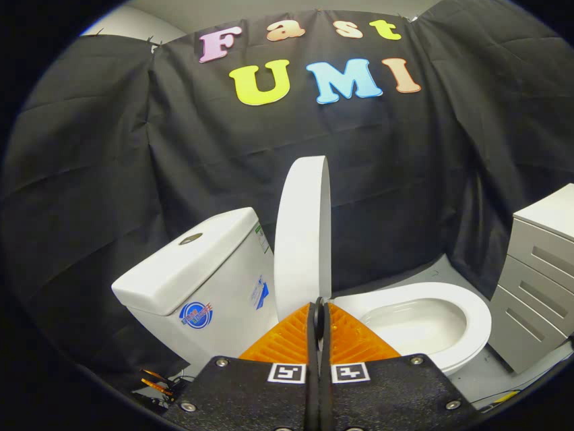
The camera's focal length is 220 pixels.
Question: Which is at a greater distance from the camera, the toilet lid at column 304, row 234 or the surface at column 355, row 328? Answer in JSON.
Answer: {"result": "toilet lid at column 304, row 234"}

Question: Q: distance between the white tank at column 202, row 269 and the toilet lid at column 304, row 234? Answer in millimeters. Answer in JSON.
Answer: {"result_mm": 182}

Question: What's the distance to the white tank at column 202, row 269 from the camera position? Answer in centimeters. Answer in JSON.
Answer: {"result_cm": 26.8}

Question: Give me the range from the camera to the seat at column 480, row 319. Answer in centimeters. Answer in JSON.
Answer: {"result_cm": 25.1}

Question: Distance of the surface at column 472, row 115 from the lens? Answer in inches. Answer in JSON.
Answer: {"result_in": 27.7}

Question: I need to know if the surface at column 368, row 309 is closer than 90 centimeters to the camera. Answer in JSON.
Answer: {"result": true}

